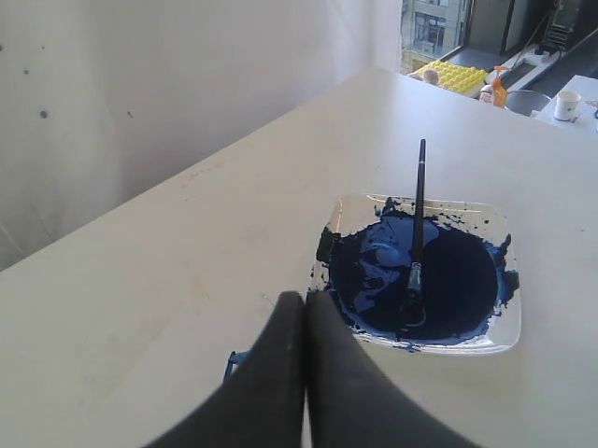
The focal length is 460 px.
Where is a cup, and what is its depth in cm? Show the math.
Position in the image: (567, 105)
Endpoints: (564, 121), (569, 91)
Span in the image = √((569 − 564)² + (121 − 91)²) = 30 px
Actual span ≈ 10.9 cm
Distance = focal length × actual span ÷ span in the image = 460 × 10.9 ÷ 30 = 167.1 cm
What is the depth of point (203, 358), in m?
0.513
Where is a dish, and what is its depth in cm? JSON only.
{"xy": [505, 322], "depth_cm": 49.4}
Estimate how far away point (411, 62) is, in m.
2.636
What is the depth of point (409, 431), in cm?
6.2
